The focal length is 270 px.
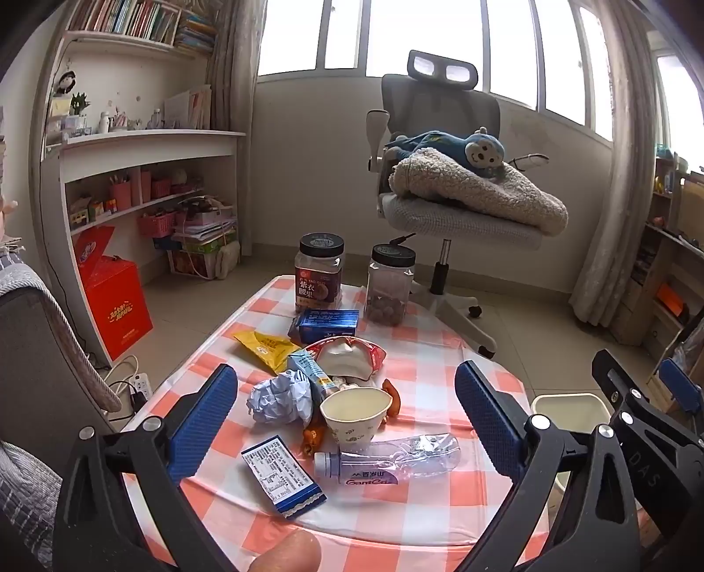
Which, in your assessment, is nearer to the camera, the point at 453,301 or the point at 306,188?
the point at 453,301

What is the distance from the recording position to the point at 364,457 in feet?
0.89

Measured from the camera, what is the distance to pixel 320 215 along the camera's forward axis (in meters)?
1.42

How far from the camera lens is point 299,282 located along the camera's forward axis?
1.858ft

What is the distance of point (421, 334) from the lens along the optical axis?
564mm

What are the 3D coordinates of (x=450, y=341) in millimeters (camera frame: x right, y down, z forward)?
(222, 106, 544)

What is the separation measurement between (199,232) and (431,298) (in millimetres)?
1053

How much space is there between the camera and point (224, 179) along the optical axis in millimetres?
1296

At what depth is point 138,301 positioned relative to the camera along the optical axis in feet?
2.61

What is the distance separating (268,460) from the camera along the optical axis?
0.885 feet

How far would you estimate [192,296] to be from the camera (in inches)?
44.62

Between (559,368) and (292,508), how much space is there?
1.11m

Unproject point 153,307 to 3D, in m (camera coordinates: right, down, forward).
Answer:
(-0.884, 0.075, 1.013)

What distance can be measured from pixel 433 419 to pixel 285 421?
219 millimetres

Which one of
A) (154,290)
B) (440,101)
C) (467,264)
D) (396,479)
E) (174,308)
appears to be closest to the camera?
(396,479)

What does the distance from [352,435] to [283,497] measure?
0.372ft

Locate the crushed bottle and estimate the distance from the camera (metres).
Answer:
(387, 460), 0.268 metres
